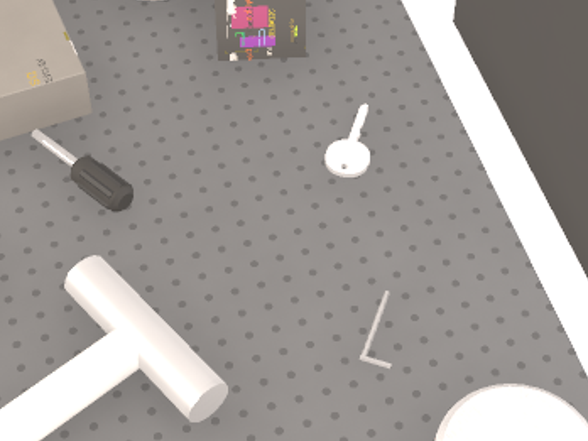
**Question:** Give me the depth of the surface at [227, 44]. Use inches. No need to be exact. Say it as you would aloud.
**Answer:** thirty-four inches

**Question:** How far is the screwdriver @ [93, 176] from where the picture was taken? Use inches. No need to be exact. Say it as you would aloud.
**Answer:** thirty-one inches

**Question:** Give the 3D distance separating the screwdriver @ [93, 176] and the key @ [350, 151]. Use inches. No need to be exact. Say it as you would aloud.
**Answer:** six inches

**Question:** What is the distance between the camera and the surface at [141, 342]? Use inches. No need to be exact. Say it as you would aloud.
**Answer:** twenty-eight inches

